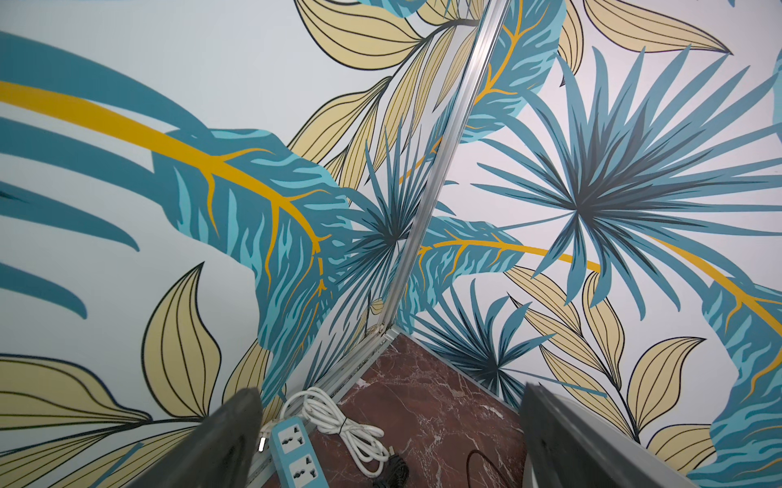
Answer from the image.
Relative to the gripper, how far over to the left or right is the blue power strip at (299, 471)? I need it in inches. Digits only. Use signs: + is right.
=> -5.2
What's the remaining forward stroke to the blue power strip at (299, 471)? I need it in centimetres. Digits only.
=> 15.3
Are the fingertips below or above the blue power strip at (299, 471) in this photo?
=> above
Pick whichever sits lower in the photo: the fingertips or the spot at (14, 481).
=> the spot at (14, 481)
